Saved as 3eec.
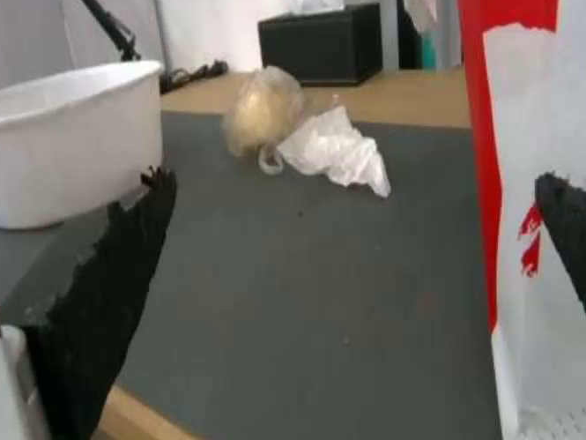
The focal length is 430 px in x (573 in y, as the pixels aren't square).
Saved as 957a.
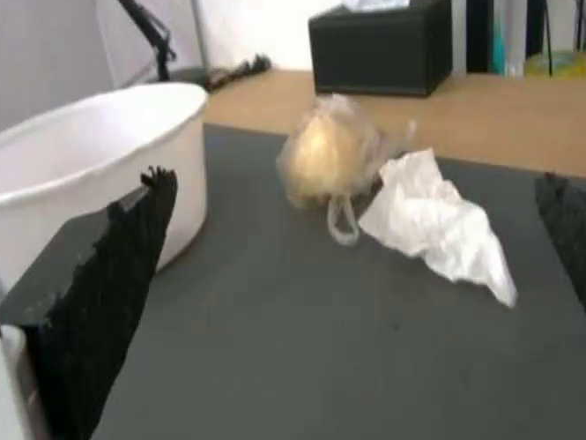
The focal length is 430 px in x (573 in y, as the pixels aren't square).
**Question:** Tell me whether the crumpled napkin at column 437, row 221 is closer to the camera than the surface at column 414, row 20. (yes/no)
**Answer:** yes

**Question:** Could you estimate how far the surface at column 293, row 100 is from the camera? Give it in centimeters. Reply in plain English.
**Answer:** Somewhere near 73.4 centimetres.

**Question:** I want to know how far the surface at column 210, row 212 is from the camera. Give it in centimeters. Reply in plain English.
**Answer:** Its depth is about 44.2 centimetres.

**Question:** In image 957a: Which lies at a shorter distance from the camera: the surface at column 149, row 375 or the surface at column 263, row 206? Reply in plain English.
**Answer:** Going with the surface at column 149, row 375.

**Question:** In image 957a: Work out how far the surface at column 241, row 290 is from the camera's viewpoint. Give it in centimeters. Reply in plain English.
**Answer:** The camera is 33.7 centimetres from the surface at column 241, row 290.

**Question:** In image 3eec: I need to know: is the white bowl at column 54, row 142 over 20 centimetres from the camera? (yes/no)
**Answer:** yes

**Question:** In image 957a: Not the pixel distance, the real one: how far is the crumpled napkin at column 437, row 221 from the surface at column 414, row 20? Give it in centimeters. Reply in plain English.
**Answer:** About 34.1 centimetres apart.

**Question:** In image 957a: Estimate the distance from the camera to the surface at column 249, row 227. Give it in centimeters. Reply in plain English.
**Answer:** Roughly 40.2 centimetres from the viewpoint.

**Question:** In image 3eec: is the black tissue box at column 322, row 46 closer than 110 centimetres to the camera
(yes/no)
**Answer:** yes

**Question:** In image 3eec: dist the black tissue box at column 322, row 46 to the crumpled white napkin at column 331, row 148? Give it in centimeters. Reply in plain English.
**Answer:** approx 36.1 centimetres

